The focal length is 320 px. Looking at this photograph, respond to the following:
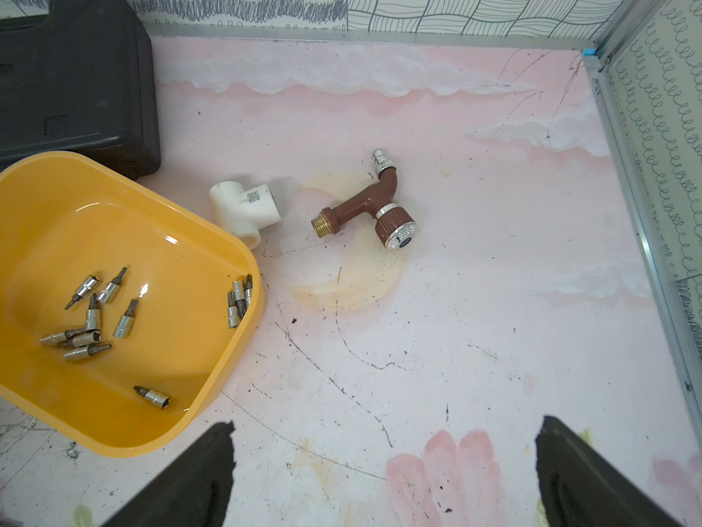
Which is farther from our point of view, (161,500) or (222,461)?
(222,461)

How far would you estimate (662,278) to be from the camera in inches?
13.85

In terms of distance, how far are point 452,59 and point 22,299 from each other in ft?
1.739

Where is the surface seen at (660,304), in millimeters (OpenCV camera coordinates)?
(360, 44, 342)

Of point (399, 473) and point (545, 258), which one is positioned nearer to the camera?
point (399, 473)

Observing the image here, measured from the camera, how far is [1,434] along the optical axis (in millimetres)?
305

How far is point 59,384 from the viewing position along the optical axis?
0.934 feet

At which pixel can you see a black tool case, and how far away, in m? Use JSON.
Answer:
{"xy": [36, 90], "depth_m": 0.320}

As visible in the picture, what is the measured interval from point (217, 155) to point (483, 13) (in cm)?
39.5

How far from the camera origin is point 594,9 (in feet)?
1.343

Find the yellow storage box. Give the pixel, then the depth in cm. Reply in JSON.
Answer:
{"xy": [75, 230], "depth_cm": 34.7}

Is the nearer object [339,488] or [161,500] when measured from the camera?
[161,500]

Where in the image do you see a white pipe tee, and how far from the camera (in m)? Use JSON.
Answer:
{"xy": [245, 207], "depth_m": 0.318}

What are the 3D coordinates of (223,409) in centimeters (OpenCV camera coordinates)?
(-11.2, 12.1, 30.6)

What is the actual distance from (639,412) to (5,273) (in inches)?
24.08

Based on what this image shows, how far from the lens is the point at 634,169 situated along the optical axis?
410 millimetres

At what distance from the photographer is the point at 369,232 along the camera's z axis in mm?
349

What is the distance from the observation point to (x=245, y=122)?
38.7 centimetres

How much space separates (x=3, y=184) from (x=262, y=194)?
0.673 feet

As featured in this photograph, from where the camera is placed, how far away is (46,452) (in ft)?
0.984

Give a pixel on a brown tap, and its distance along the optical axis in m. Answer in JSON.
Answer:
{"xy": [362, 205], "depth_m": 0.335}
